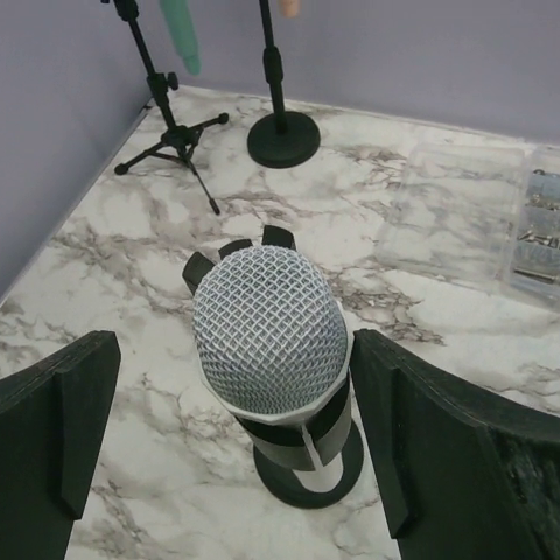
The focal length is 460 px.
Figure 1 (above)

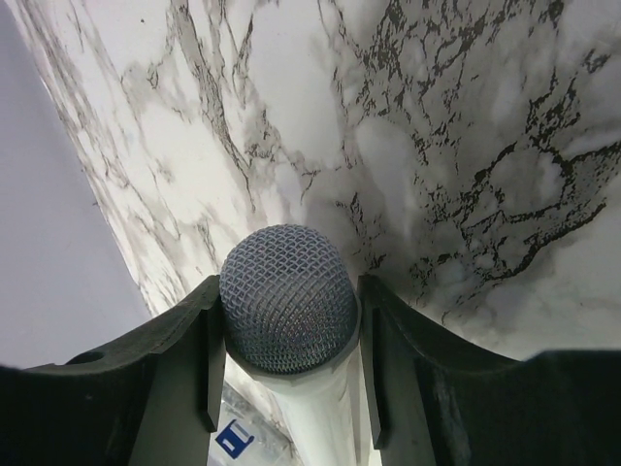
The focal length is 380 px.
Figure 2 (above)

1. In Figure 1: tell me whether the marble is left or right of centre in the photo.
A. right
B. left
B
